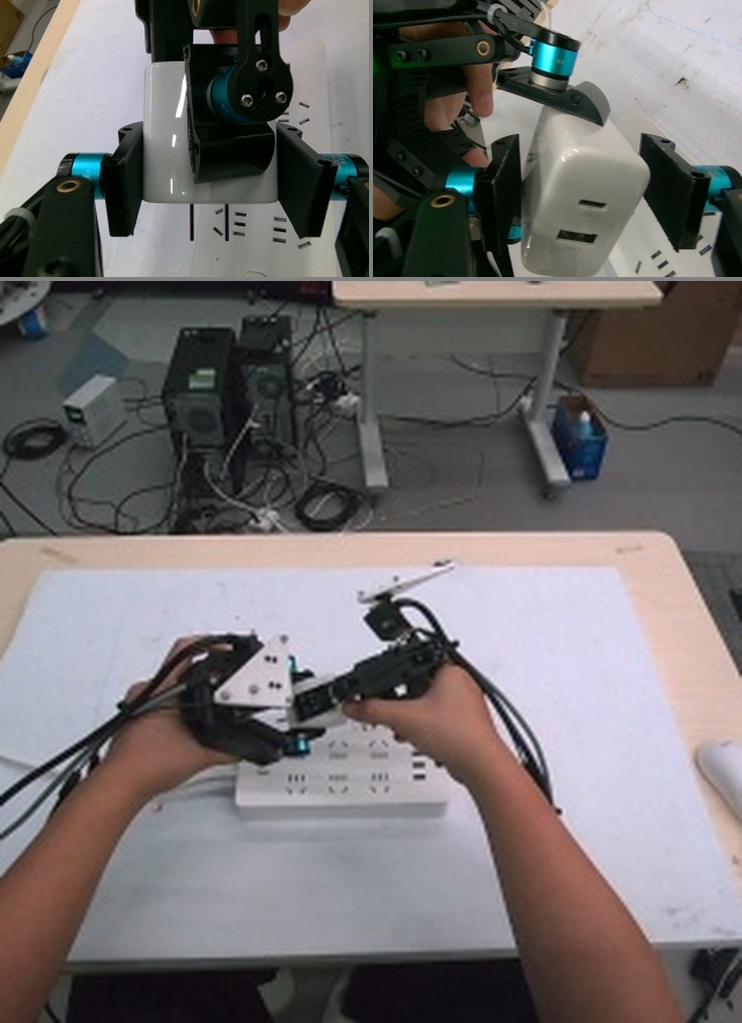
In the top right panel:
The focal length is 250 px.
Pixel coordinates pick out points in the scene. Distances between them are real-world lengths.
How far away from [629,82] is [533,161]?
0.670 ft

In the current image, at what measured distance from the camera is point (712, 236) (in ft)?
0.446

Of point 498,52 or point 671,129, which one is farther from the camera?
point 671,129

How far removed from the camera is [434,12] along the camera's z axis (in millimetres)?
80

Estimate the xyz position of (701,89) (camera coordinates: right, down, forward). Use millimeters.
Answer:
(114, -39, 199)

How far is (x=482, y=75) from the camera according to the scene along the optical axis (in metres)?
0.143

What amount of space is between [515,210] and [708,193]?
7.6 centimetres

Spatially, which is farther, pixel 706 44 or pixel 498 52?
pixel 706 44

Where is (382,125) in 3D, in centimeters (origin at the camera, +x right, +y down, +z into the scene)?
(-6.4, -0.5, 9.1)

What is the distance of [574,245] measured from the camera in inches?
2.46

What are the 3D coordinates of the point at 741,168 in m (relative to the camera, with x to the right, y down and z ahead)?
(0.118, 0.019, 0.162)

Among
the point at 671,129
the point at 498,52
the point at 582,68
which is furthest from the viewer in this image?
the point at 582,68

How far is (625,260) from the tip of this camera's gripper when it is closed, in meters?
0.098

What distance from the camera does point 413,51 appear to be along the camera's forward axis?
0.266 ft

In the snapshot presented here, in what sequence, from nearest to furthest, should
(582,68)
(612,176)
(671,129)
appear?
(612,176) → (671,129) → (582,68)

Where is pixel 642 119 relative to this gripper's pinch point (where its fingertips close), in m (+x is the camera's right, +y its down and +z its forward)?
(0.058, -0.021, 0.081)

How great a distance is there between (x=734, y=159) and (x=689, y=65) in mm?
90

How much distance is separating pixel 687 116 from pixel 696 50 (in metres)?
0.061

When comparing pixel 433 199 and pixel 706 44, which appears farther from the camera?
pixel 706 44

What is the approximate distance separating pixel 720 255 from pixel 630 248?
0.092 metres

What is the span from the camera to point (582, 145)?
5.3 centimetres

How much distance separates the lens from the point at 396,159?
92 millimetres

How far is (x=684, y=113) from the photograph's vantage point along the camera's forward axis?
20.1 centimetres

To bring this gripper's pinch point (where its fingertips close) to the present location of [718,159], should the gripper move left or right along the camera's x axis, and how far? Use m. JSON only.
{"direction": "right", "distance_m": 0.103}

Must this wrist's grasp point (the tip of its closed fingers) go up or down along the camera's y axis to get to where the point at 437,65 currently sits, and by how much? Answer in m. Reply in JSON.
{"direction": "up", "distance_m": 0.030}

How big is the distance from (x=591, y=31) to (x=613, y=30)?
0.128 ft

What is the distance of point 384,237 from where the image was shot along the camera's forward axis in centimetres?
7.0
